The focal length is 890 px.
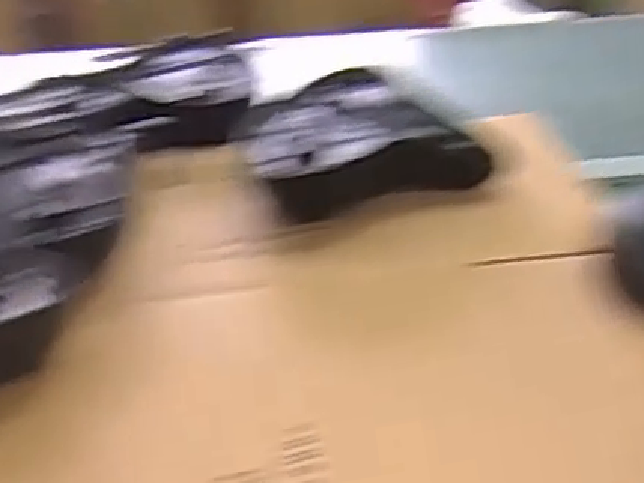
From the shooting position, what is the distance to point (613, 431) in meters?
0.642

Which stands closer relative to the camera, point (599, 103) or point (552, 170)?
point (552, 170)

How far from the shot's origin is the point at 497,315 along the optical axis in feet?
2.358

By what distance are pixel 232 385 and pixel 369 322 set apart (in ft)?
0.429

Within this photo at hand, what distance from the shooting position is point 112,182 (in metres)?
0.793

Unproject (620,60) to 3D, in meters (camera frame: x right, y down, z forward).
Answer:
(0.717, -0.434, 2.123)

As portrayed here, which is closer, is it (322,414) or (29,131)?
(322,414)

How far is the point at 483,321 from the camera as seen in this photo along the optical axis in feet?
2.376

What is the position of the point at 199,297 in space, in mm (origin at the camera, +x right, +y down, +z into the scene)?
(-108, 49, 791)

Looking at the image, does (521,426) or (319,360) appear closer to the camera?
(521,426)

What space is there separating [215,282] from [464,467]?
0.268 m

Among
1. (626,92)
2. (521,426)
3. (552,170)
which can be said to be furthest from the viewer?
(626,92)

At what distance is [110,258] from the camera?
79.1 cm

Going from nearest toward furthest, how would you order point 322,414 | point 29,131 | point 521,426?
point 521,426, point 322,414, point 29,131

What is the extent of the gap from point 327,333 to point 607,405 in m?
0.243

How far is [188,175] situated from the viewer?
33.35 inches

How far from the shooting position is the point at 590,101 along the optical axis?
87.44 inches

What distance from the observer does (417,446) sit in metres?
0.727

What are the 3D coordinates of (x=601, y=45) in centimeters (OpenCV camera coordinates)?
(68.2, -47.8, 216.0)

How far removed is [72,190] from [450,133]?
14.53 inches

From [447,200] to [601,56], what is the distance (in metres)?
1.430

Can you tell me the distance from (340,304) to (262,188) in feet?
0.498

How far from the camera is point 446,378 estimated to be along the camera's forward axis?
0.729 meters
